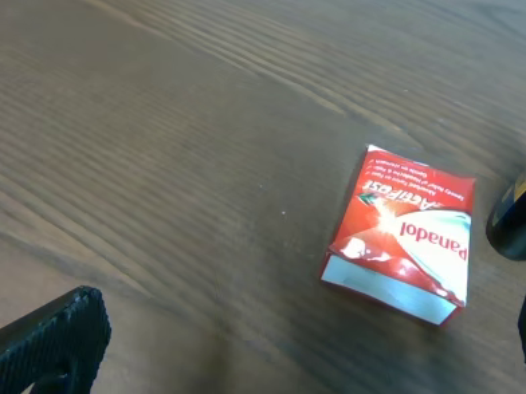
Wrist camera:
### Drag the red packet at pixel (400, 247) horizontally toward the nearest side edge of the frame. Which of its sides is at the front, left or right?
right

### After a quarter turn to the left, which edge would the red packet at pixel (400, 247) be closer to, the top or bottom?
top

